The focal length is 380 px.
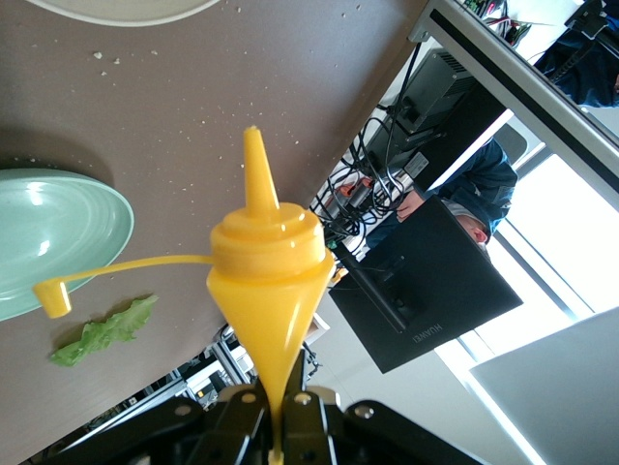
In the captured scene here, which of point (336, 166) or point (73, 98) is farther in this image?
point (336, 166)

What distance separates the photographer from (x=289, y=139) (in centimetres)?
49.9

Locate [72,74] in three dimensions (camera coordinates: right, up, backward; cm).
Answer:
(-15.8, 10.5, -24.4)

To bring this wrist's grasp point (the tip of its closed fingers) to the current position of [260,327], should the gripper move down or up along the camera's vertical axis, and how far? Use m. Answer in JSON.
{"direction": "up", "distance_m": 0.031}

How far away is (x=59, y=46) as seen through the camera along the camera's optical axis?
0.227 m

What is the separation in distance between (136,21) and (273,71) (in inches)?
6.54

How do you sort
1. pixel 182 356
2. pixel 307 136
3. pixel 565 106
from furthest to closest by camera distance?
1. pixel 182 356
2. pixel 307 136
3. pixel 565 106

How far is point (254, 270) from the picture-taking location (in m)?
0.111

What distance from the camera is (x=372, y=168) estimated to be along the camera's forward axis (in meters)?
0.707

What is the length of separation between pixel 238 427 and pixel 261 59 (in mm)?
323

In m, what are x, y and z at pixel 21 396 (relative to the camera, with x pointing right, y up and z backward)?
(-0.473, -0.264, -0.604)

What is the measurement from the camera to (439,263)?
0.937 metres

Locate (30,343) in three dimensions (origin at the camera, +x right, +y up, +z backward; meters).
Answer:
(-0.371, -0.144, -0.488)

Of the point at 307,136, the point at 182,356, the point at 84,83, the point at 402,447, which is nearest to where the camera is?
the point at 402,447

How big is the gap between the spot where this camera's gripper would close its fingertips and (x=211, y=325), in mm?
964

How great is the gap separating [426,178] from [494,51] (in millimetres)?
359

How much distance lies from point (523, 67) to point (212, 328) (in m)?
0.997

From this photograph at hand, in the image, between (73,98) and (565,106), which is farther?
(565,106)

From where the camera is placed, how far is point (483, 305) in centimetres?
89.3

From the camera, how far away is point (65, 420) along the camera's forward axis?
2.888 ft

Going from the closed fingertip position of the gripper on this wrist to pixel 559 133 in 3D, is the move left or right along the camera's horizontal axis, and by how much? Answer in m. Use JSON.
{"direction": "right", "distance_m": 0.268}

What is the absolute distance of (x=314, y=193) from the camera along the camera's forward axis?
72.7 cm

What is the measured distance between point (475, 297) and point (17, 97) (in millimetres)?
915

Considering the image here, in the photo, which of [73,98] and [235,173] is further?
[235,173]

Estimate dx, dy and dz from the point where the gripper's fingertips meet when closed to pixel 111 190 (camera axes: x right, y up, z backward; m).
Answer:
(-0.158, 0.097, -0.150)

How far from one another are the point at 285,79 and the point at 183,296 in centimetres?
48.7

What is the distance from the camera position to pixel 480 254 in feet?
2.818
